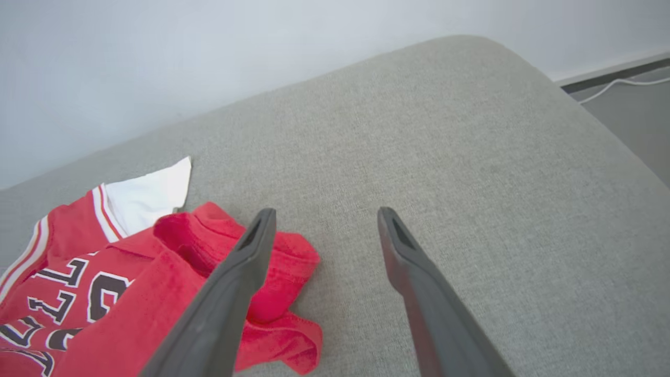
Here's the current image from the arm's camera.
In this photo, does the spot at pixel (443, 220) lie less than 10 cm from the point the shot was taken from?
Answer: no
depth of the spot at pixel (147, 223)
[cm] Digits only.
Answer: 24.2
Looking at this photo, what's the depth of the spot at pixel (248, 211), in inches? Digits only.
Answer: 9.5
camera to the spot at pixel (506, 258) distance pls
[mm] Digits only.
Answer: 182
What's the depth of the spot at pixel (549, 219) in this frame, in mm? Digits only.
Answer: 192
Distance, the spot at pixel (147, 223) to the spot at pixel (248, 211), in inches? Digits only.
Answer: 3.9
